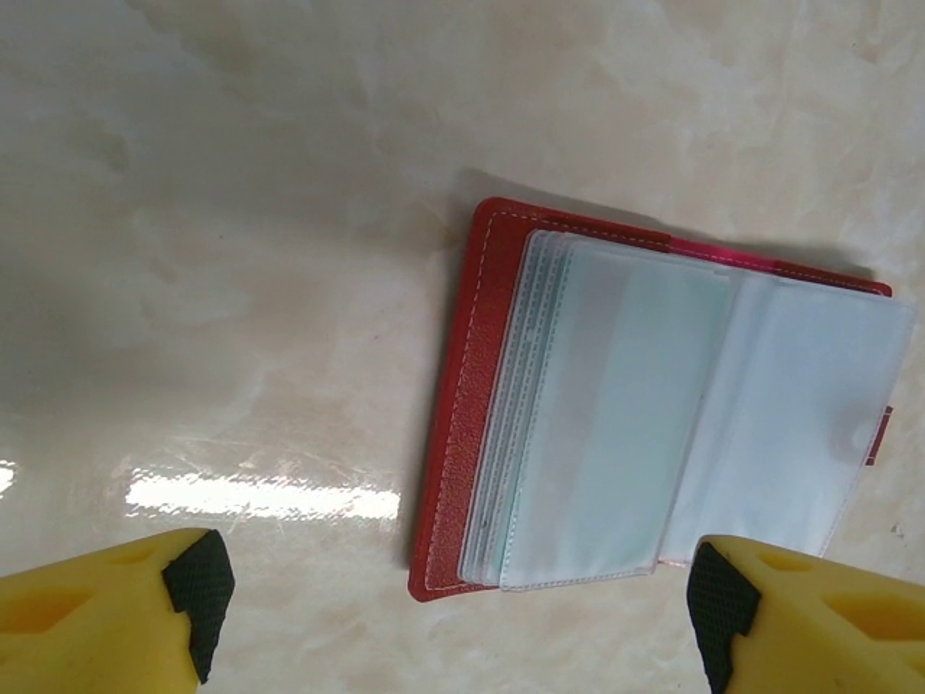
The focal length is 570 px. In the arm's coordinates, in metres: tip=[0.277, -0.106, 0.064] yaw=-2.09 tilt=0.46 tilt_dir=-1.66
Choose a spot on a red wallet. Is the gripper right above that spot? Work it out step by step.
Red wallet: at (506, 223)
Going straight down, the gripper lands at: (370, 439)
Error right in the picture ≈ 0.031 m
Error up in the picture ≈ 0.051 m
Picture right, in the arm's axes = (cos(yaw), sin(yaw)) = (cos(-2.09), sin(-2.09)) = (-0.496, -0.868)
Picture up, in the arm's axes = (-sin(yaw), cos(yaw)) = (0.868, -0.496)
Move = error right × picture right + error up × picture up = 0.031 × (-0.496, -0.868) + 0.051 × (0.868, -0.496) = (0.029, -0.052) m
Target = tip + move = (0.277, -0.106) + (0.029, -0.052) = (0.306, -0.158) m
Length of the move = √(0.029² + (-0.052)²) = 0.060 m
Lined up (within 0.02 m)? 0.060 ≥ 0.02, so no
